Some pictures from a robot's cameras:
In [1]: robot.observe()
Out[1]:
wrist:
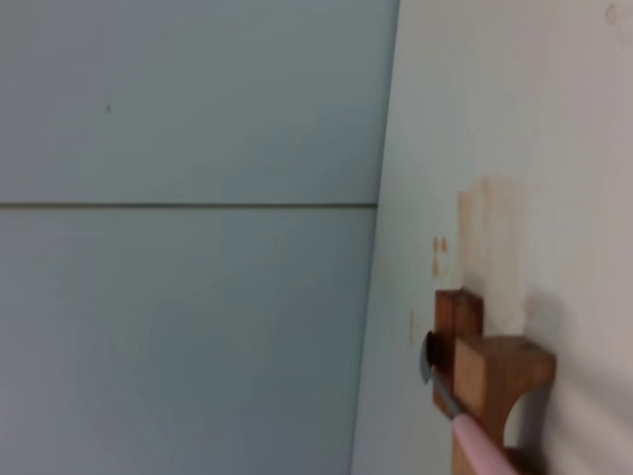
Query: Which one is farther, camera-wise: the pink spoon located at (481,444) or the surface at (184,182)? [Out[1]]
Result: The surface at (184,182)
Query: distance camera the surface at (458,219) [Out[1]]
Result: 34.5 centimetres
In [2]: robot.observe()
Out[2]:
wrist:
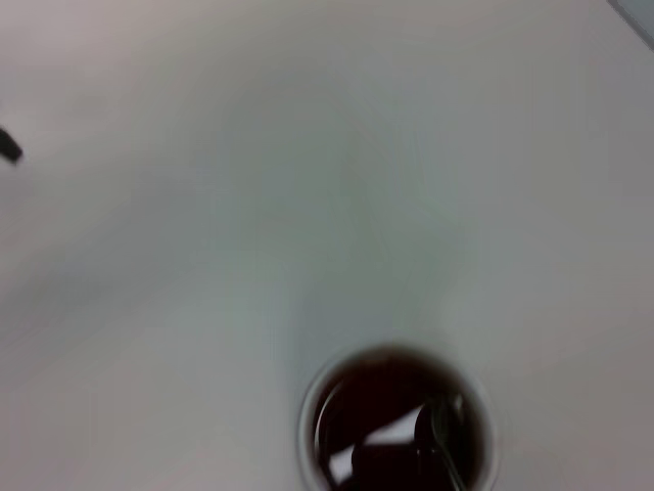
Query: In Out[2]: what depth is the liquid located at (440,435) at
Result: 32.2 centimetres
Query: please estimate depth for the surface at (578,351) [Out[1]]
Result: 22.5 centimetres
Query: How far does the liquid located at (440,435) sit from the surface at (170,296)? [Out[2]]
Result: 16.9 centimetres
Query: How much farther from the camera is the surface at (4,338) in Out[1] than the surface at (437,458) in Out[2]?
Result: 21.6 centimetres
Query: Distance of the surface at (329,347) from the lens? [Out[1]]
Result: 57.7 centimetres
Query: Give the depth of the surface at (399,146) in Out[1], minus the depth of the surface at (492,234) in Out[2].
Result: 10.9 centimetres
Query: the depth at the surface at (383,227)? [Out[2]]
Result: 36.6 centimetres
